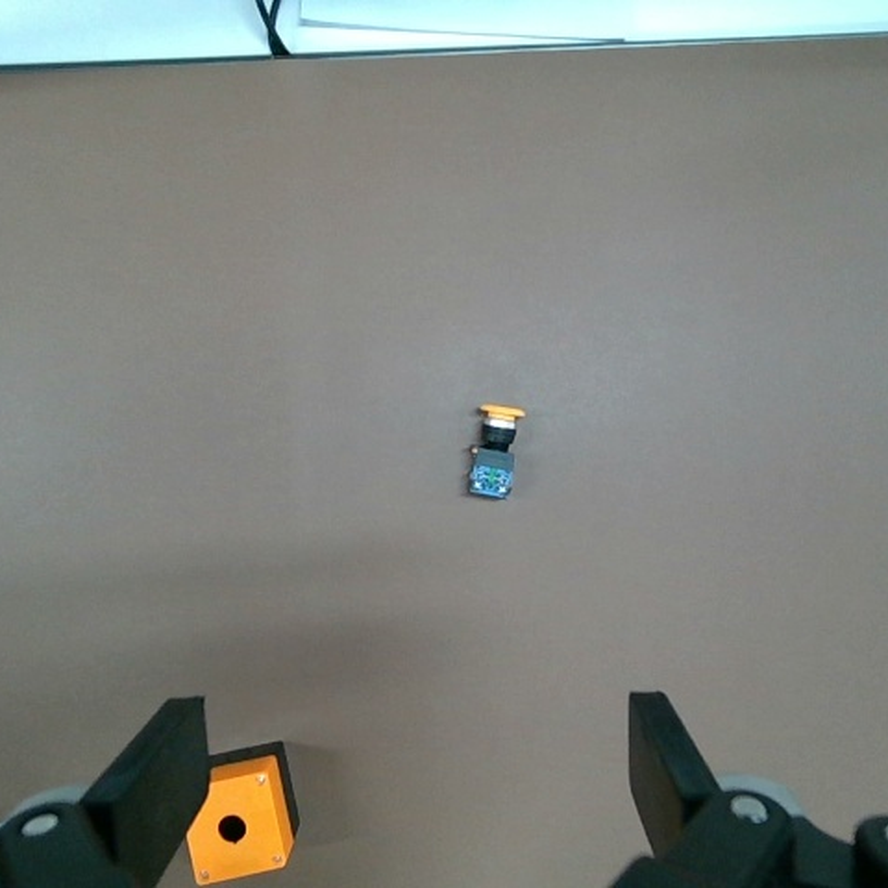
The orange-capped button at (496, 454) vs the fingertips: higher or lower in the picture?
higher
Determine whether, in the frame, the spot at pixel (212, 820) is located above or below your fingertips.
below
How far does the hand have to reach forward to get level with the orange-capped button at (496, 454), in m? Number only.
0.442
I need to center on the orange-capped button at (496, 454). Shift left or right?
right
